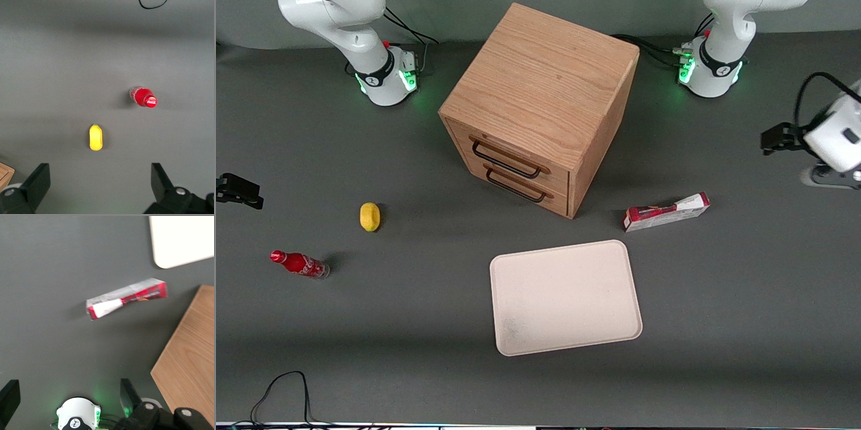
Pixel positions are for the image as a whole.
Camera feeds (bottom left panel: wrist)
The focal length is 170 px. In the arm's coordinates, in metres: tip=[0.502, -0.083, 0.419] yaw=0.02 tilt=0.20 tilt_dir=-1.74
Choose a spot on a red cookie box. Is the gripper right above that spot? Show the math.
Red cookie box: pixel (127, 298)
Spot straight below the gripper: (81, 295)
Error right in the picture: about 0.121 m
Error up in the picture: about 0.012 m
Picture right, in the arm's axes = (cos(yaw), sin(yaw)) = (cos(0.02), sin(0.02)) = (1.000, 0.020)
Picture up, in the arm's axes = (-sin(yaw), cos(yaw)) = (-0.020, 1.000)
Move = error right * picture right + error up * picture up = 0.121 * (1.000, 0.020) + 0.012 * (-0.020, 1.000) = (0.121, 0.014) m
Goal = tip + move = (0.502, -0.083) + (0.121, 0.014) = (0.623, -0.069) m
Distance to move = sqrt(0.121^2 + 0.014^2) = 0.122 m
Lined up (within 0.02 m)? 0.122 >= 0.02, so no
